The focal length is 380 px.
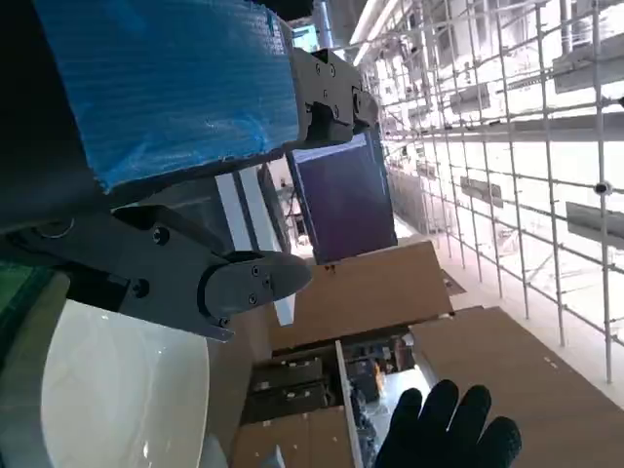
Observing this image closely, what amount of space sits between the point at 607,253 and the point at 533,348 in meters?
0.85

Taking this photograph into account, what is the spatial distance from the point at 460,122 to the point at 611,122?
1.93 m

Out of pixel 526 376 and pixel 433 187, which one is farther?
pixel 433 187

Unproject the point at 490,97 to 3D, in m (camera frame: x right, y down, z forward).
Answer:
(1.769, -1.368, 3.727)

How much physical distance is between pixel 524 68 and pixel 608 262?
1716 millimetres

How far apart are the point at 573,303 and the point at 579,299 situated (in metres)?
0.07

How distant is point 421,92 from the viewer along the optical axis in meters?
4.75

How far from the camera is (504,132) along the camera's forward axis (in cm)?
362.1

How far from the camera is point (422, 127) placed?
197.51 inches

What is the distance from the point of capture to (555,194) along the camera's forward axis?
3.15 meters

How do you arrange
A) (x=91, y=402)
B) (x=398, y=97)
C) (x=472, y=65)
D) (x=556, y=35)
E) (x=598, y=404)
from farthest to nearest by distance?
(x=398, y=97), (x=472, y=65), (x=556, y=35), (x=598, y=404), (x=91, y=402)

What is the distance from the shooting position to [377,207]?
1637 millimetres

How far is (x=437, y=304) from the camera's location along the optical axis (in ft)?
13.23

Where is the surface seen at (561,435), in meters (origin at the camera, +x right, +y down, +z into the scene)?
(1.355, 1.077, 2.048)

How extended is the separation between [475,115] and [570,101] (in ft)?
4.44

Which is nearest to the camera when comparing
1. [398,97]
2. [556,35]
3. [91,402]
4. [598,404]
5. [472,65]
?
[91,402]

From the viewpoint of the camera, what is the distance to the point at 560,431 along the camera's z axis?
2075 millimetres

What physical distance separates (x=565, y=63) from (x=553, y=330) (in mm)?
2092

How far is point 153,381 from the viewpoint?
0.41 meters

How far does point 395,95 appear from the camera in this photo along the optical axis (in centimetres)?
495.7

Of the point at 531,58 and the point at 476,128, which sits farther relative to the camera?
the point at 476,128

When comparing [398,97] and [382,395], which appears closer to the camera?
[382,395]

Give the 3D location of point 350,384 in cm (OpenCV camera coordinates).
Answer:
(32.5, 121.2, 311.8)
